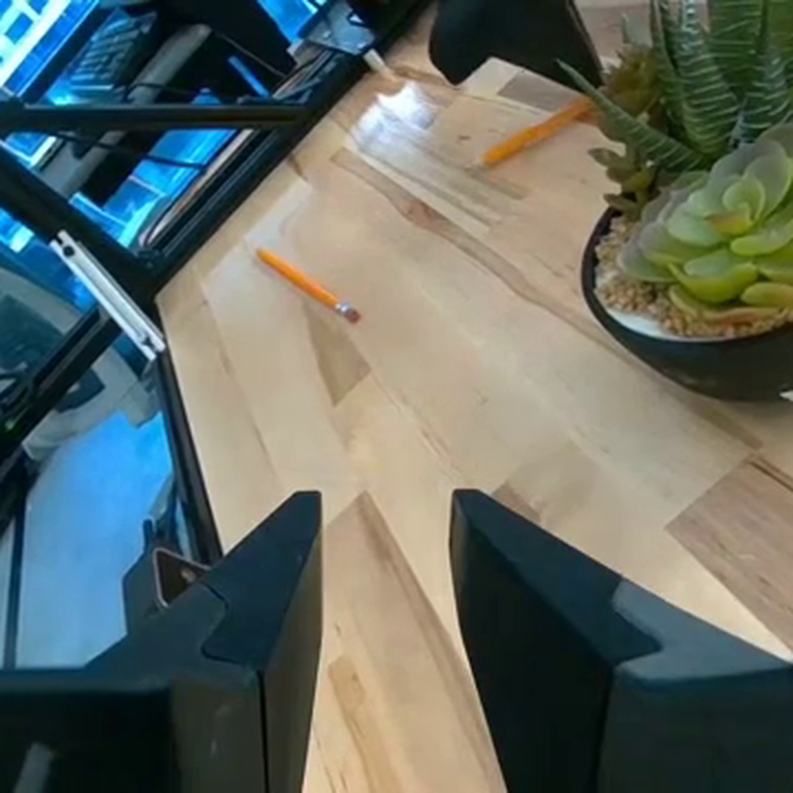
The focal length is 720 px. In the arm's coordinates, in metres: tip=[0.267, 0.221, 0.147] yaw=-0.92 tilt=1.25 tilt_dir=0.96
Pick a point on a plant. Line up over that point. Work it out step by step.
Plant: pixel (750, 239)
Going straight down, the gripper lands at: (760, 766)
Offset right in the image ~ 0.066 m
Offset up in the image ~ 0.105 m
Image right, in the arm's axes = (cos(yaw), sin(yaw)) = (cos(-0.92), sin(-0.92)) = (0.606, -0.796)
Image up, in the arm's axes = (-sin(yaw), cos(yaw)) = (0.796, 0.606)
Move = offset right * image right + offset up * image up = 0.066 * (0.606, -0.796) + 0.105 * (0.796, 0.606) = (0.124, 0.011) m
Goal = tip + move = (0.267, 0.221) + (0.124, 0.011) = (0.391, 0.232) m
Length of the move = sqrt(0.124**2 + 0.011**2) = 0.124 m
Lined up before moving (within 0.02 m)? 0.124 >= 0.02, so no
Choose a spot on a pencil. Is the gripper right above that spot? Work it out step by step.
Pencil: pixel (316, 289)
Going straight down, the gripper lands at: (760, 766)
Offset right in the image ~ -0.158 m
Offset up in the image ~ 0.338 m
Image right, in the arm's axes = (cos(yaw), sin(yaw)) = (cos(-0.92), sin(-0.92)) = (0.606, -0.796)
Image up, in the arm's axes = (-sin(yaw), cos(yaw)) = (0.796, 0.606)
Move = offset right * image right + offset up * image up = -0.158 * (0.606, -0.796) + 0.338 * (0.796, 0.606) = (0.173, 0.331) m
Goal = tip + move = (0.267, 0.221) + (0.173, 0.331) = (0.440, 0.552) m
Length of the move = sqrt(0.173**2 + 0.331**2) = 0.373 m
Lined up (within 0.02 m)? 0.373 >= 0.02, so no
